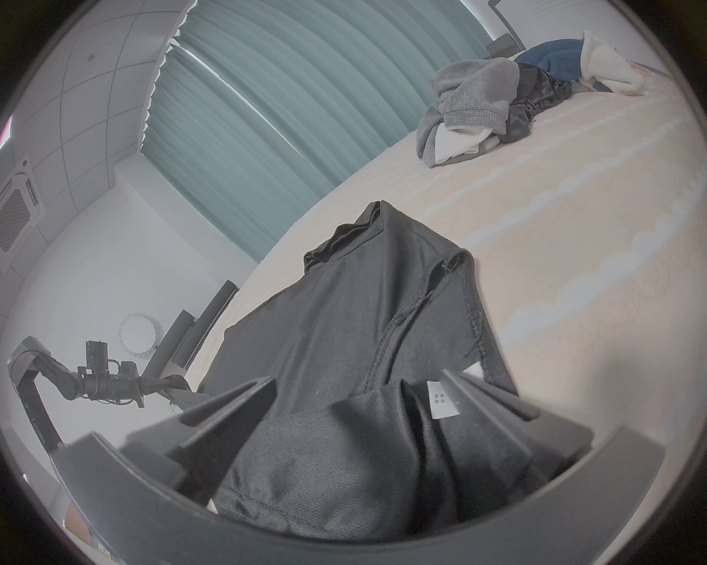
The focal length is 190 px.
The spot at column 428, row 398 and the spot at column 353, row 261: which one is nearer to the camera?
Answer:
the spot at column 428, row 398
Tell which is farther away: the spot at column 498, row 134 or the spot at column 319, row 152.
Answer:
the spot at column 319, row 152
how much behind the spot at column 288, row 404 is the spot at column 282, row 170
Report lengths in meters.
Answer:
1.400 metres
